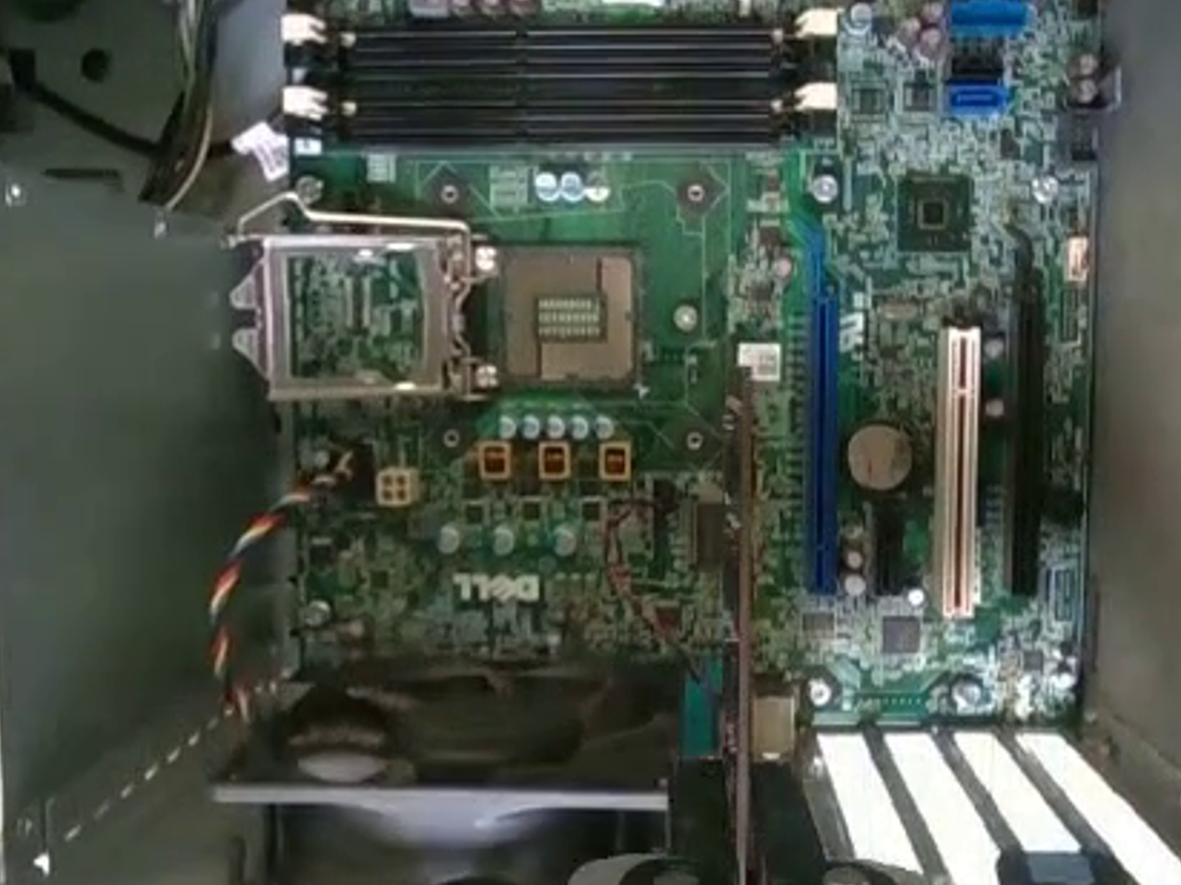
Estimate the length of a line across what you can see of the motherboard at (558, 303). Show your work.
Physical span ≈ 24.7 cm
Edge pixels: (256, 290), (1090, 326)
Span in the image = √((1090 - 256)² + (326 - 290)²) = 835 px
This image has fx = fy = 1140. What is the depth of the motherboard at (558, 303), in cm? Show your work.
Depth = focal length × physical span / span in the image = 1140 × 24.7 / 835 = 33.7 cm
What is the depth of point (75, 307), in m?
0.243
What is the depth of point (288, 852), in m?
0.222
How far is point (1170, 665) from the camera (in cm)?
29.4
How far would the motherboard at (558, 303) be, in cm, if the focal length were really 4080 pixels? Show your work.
Depth = focal length × physical span / span in the image = 4080 × 24.7 / 835 = 120.7 cm
